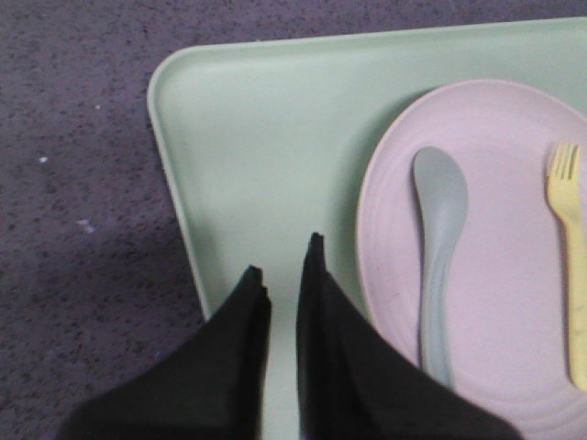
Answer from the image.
The depth of the point at [114, 173] is 0.230 metres.
The point at [265, 416] has a depth from the camera of 0.221 metres.
The camera is separated from the point at [558, 315] by 0.291 metres.
Straight-line distance, the point at [178, 414] to the point at [114, 173]: 0.193 metres.
